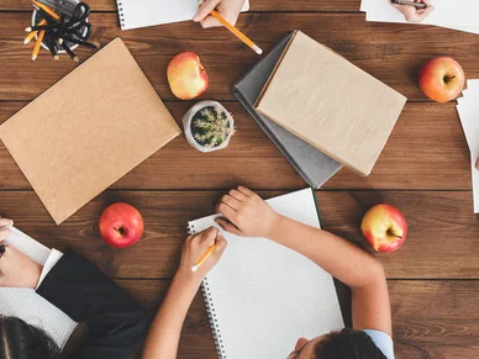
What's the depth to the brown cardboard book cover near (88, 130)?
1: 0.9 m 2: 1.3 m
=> 2
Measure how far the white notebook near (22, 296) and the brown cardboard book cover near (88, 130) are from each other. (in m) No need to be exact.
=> 0.3 m.
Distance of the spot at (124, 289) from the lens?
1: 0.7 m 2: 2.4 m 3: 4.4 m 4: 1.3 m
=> 4
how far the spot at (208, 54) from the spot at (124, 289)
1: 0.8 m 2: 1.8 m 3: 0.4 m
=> 3
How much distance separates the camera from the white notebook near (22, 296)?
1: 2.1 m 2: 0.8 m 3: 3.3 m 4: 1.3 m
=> 4
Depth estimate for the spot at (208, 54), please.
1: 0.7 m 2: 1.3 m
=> 2
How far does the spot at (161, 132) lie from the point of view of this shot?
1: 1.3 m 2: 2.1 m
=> 1
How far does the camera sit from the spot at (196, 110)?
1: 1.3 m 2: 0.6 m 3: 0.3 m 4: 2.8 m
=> 1
